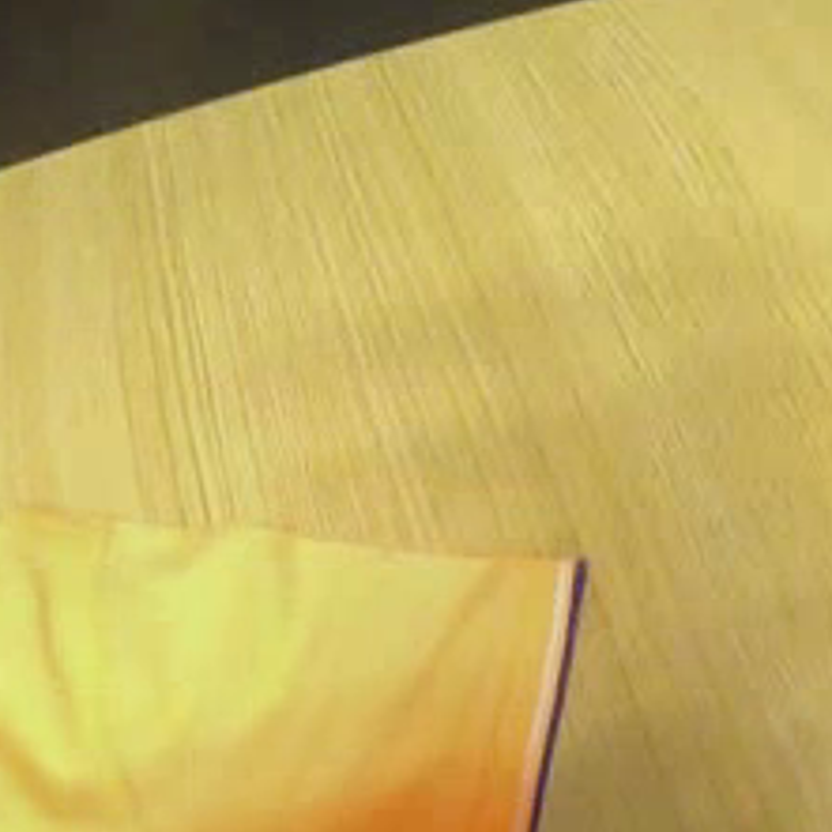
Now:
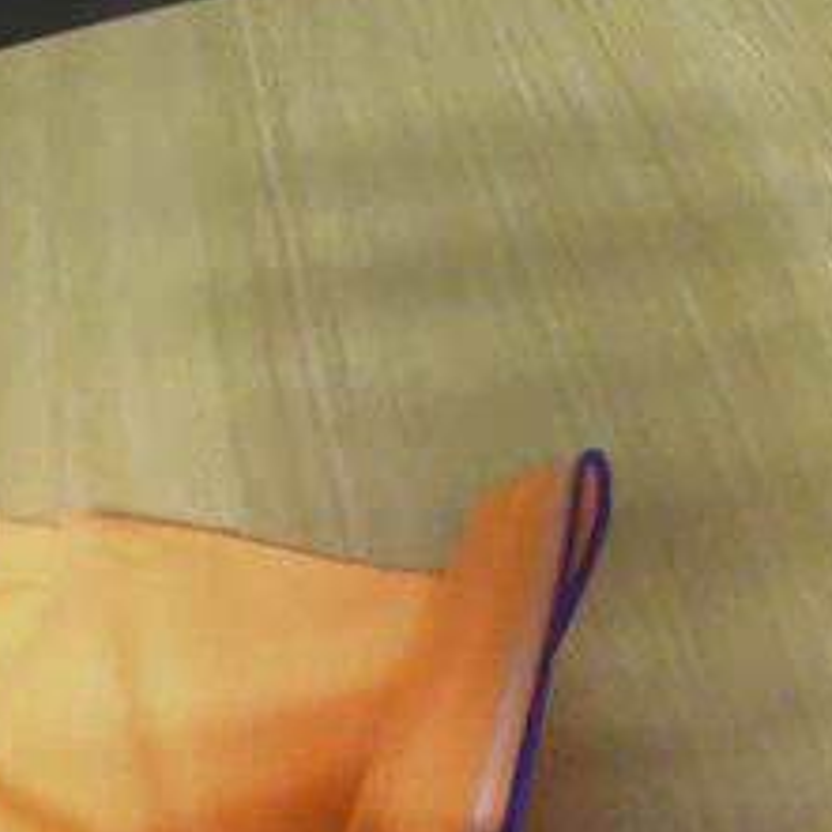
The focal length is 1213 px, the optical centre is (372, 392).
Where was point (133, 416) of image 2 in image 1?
[62, 441]
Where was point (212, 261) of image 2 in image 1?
[121, 323]
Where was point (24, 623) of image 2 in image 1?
out of view
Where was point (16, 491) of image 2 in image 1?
out of view
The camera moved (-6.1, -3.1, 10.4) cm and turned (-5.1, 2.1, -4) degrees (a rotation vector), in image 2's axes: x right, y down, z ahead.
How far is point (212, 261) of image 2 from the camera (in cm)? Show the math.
Same point in image 1: (121, 323)
Lens distortion: too large to triangulate
Estimated depth ≈ 32.4 cm
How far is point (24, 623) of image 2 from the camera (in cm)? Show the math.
Same point in image 1: out of view, so can't triangulate
Estimated depth ≈ 26.5 cm
